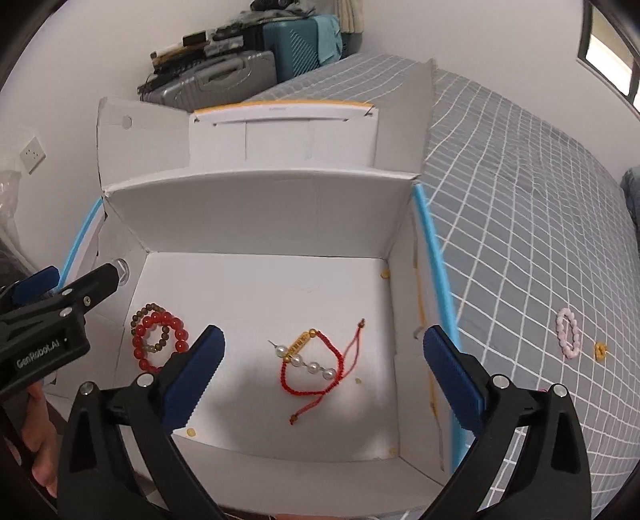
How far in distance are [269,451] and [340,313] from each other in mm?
160

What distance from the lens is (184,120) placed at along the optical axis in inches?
13.46

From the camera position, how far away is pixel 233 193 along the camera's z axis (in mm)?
209

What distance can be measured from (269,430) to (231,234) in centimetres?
20.7

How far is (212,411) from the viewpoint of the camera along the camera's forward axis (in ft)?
0.629

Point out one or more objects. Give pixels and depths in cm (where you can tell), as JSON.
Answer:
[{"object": "pink bead bracelet", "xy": [567, 332]}, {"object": "brown bead bracelet", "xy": [149, 320]}, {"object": "open white cardboard box", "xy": [256, 216], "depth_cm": 23.5}, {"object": "red bead bracelet", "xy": [159, 340]}]

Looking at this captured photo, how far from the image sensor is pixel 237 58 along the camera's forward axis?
0.564m

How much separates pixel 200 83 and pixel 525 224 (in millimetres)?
875

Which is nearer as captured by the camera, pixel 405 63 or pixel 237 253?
pixel 237 253

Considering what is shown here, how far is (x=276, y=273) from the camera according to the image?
0.278 m

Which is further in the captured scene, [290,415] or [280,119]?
[280,119]

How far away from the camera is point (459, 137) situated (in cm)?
51.3

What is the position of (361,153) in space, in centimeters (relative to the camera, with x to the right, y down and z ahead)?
(6.0, -18.5, 39.3)

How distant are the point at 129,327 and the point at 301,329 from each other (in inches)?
8.82

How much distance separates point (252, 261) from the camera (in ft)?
0.935

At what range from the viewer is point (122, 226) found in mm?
229

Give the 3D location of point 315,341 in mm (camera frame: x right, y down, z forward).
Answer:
(-11, 79, 235)

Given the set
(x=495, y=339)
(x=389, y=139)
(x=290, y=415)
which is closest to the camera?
(x=290, y=415)
